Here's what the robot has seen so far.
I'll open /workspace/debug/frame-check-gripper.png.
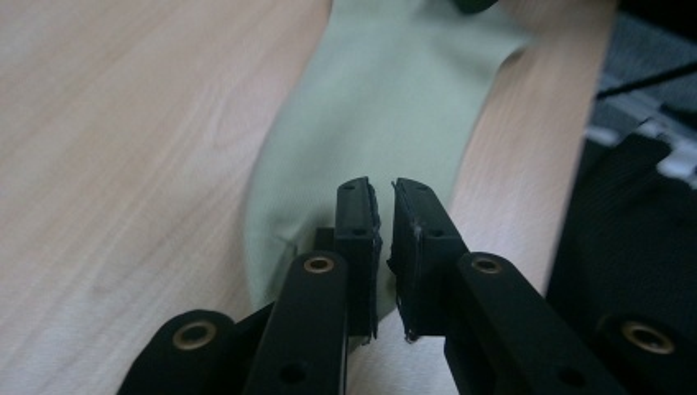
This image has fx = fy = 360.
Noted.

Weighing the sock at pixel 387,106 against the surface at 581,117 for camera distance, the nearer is the sock at pixel 387,106.
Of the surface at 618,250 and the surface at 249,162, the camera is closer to the surface at 249,162.
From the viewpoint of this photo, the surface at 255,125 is 14 cm away.
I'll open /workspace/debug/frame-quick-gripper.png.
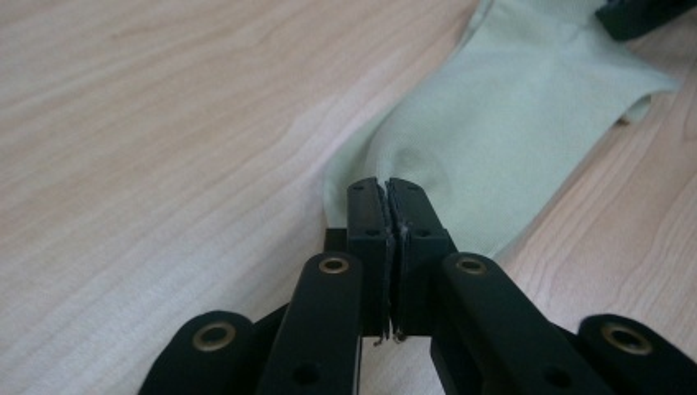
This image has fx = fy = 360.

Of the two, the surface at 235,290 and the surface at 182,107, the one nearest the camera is the surface at 235,290.
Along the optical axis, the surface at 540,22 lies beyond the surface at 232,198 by 4 cm.
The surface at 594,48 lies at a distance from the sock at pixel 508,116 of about 7 cm.
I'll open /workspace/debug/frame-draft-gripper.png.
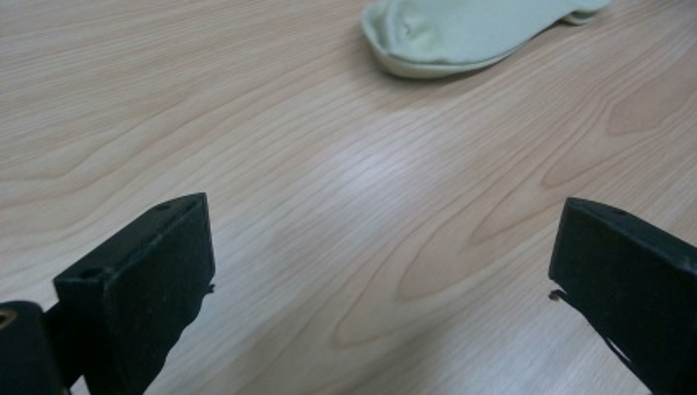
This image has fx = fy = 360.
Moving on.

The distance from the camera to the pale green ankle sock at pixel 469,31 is 22 cm.
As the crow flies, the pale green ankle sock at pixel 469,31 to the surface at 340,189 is 14 cm.
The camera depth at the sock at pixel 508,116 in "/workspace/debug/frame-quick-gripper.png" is 16 cm.
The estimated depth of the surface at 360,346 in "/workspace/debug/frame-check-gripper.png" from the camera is 11 cm.
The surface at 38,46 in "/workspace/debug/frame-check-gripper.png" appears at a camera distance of 14 cm.
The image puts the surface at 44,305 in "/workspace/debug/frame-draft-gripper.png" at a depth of 12 cm.
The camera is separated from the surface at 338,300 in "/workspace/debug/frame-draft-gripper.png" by 13 cm.
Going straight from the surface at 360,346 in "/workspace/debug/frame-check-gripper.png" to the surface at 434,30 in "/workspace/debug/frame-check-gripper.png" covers 14 cm.
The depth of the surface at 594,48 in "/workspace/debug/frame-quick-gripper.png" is 18 cm.
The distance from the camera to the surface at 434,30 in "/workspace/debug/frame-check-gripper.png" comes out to 16 cm.
